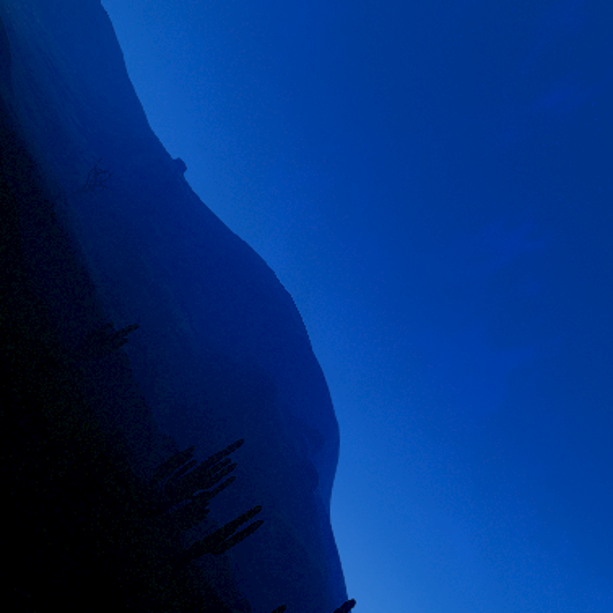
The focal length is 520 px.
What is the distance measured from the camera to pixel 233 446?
26861 mm

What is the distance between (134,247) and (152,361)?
19.8m

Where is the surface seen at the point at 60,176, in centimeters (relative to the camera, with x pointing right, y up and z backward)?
(-3141, 1657, -6671)

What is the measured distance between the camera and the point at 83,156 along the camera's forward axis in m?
79.0

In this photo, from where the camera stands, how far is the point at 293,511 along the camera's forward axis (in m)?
63.7

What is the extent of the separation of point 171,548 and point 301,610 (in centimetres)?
4115

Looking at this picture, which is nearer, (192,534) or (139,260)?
(192,534)

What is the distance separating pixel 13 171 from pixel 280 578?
43.8 m

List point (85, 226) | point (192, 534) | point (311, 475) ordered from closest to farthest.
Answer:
1. point (192, 534)
2. point (85, 226)
3. point (311, 475)

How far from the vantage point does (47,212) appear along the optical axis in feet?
111

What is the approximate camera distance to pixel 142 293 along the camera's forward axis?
6492cm

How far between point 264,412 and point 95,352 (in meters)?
45.7

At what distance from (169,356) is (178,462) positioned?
38.7 m

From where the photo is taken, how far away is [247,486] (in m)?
57.4

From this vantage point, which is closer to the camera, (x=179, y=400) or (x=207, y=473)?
(x=207, y=473)

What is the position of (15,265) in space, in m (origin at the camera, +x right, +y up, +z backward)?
(-11.42, 1.64, -19.81)

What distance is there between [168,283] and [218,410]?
2366 cm

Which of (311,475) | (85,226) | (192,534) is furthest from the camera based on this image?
(311,475)

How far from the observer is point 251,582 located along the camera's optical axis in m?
45.6

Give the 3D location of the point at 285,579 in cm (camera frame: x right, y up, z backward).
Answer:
(-202, -2825, -5069)

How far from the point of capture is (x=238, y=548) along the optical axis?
4900 centimetres

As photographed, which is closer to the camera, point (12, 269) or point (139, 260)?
point (12, 269)

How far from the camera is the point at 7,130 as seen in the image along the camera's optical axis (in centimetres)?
3455
